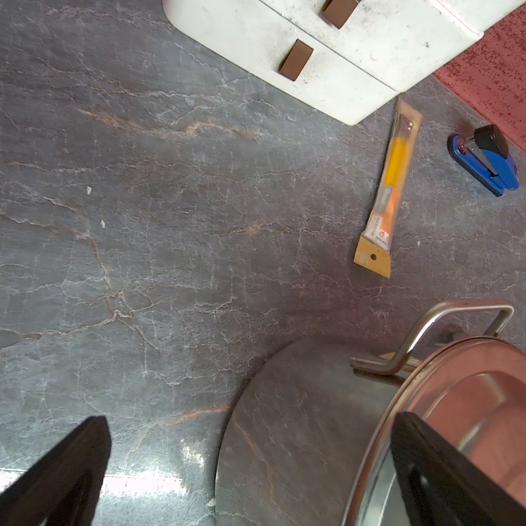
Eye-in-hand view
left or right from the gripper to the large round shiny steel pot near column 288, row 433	Right.
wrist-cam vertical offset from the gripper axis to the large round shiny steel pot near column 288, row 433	4.5 inches down.
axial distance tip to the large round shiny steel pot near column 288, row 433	3.0 inches.
